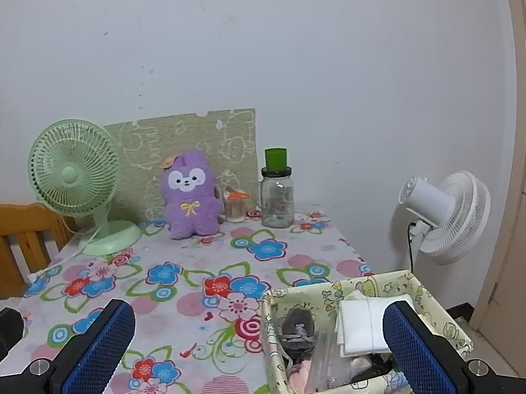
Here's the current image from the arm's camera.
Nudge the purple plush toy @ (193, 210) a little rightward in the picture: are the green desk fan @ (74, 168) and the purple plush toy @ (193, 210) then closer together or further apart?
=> further apart
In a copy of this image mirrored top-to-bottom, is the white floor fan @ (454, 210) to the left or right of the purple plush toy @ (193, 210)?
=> right
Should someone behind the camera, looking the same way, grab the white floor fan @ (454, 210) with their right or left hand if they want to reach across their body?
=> left
